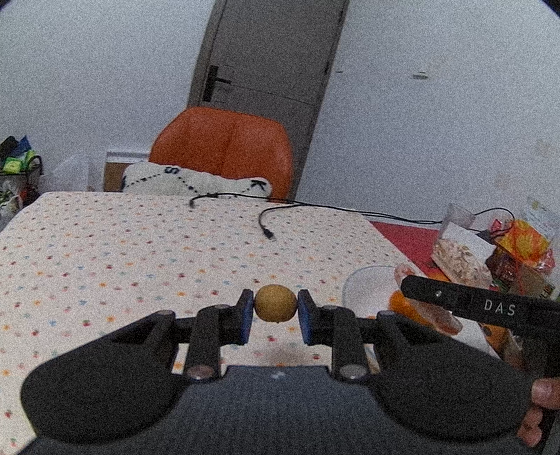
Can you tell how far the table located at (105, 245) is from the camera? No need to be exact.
About 28 cm.
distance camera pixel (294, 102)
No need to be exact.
About 160 cm.
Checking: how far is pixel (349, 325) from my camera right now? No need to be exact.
About 9 cm.
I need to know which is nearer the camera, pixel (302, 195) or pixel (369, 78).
Pixel (369, 78).
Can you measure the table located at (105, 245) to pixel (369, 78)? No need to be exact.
About 147 cm.
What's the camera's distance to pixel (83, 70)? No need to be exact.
About 100 cm.
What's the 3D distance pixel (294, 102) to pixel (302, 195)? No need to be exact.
About 66 cm.
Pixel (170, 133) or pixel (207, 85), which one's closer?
Pixel (170, 133).
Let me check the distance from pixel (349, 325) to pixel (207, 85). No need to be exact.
About 164 cm.
